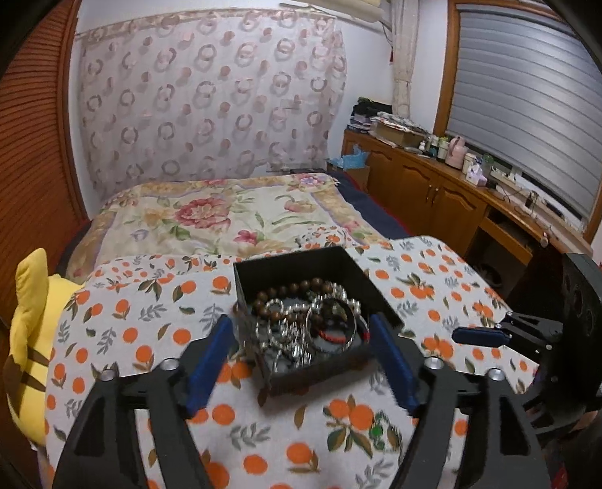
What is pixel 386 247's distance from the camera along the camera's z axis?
1.277 feet

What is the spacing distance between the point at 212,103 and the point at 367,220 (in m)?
1.50

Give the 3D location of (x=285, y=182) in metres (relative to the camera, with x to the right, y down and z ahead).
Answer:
(-0.088, -0.356, 1.315)

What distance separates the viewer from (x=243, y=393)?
0.17 meters

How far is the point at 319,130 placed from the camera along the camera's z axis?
1.97 m

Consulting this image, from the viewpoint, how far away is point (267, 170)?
205.9 centimetres

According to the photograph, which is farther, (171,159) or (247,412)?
(171,159)

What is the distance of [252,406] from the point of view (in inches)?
6.54

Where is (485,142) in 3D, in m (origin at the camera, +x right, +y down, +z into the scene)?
(1.376, -0.790, 1.237)

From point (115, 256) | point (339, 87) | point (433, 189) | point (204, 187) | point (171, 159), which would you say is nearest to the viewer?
point (115, 256)

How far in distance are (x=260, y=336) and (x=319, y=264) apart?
107 mm

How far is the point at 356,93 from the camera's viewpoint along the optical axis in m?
1.89

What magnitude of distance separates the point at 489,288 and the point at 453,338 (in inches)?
10.05

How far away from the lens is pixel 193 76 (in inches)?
52.26

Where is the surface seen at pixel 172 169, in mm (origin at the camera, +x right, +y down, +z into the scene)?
(-1070, -639, 1686)

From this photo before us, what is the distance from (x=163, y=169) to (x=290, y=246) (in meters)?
1.53

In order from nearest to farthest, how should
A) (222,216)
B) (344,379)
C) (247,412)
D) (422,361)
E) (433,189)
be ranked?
(422,361) < (247,412) < (344,379) < (222,216) < (433,189)

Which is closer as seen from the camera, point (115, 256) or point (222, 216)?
point (115, 256)

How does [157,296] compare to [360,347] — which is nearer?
[360,347]

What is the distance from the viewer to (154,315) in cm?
22.6

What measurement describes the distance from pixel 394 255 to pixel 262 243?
0.54 m

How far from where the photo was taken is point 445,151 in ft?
4.76

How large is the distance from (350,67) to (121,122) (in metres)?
2.03
